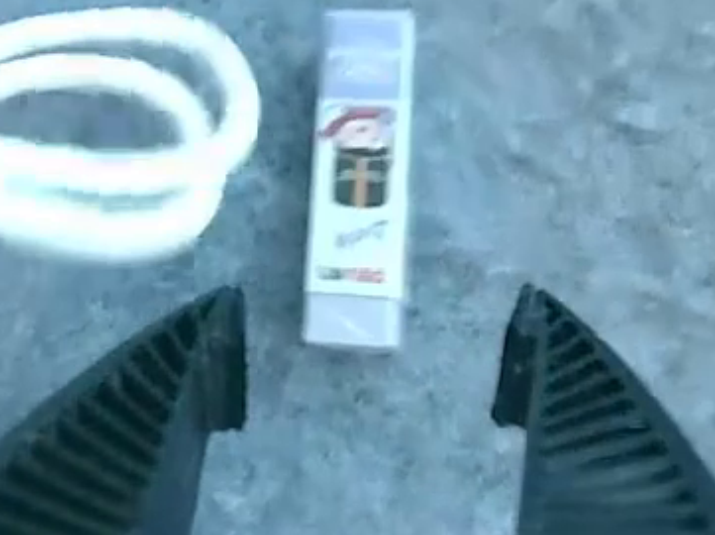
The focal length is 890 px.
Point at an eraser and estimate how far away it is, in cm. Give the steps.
Location: (357, 236)
Edge pixels: (354, 347), (366, 10)
Apparent span = sqrt((366 - 354)^2 + (347 - 10)^2) = 337 px
Physical span ≈ 6.1 cm
Depth = focal length * physical span / apparent span = 890 * 6.1 / 337 = 16.1 cm
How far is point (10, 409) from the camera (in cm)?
16.3
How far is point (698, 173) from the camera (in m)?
0.174
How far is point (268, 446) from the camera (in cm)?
16.1
